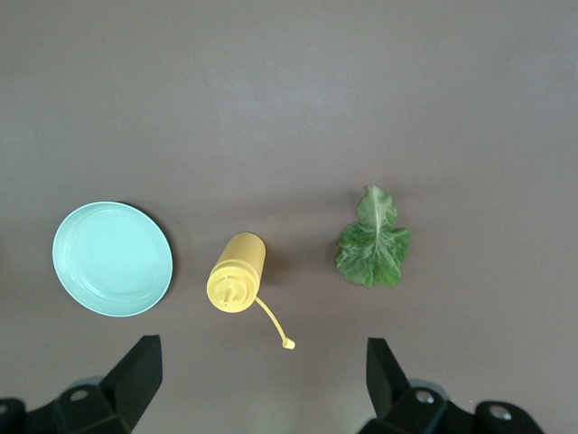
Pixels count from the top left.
If I put my fingers on the left side of the bottle seen at (233, 282), from the camera's view, are they between the bottle seen at (233, 282) and the lettuce leaf? Format: JSON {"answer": "no"}
To swap the lettuce leaf and the bottle seen at (233, 282), which way should someone at the camera slide the bottle seen at (233, 282), right or left? Format: JSON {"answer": "right"}
